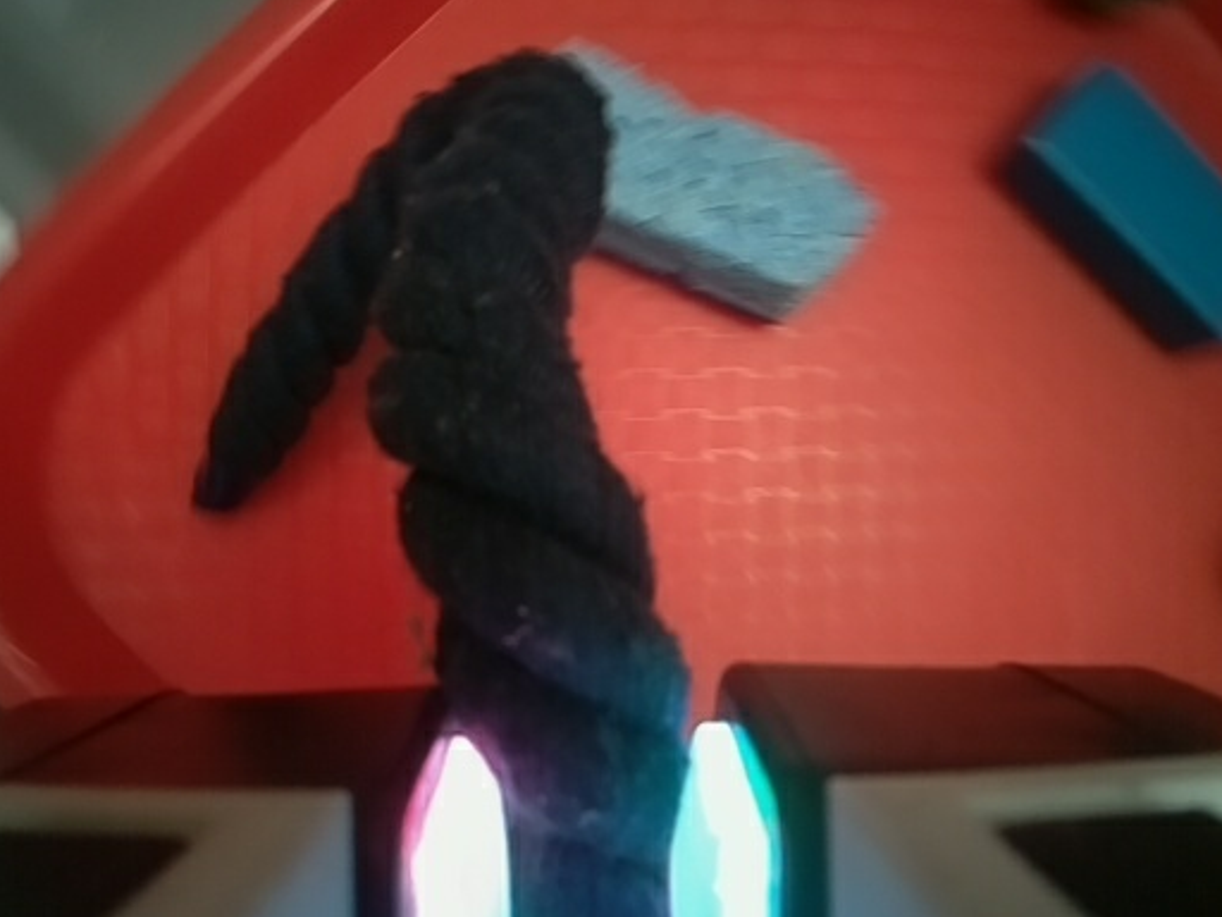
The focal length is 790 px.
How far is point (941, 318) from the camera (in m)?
0.165
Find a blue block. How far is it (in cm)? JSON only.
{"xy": [1113, 180], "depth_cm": 15.3}
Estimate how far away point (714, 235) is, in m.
0.144
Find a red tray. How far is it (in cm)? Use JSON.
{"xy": [943, 469], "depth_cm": 16.5}
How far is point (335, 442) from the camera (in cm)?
16.0
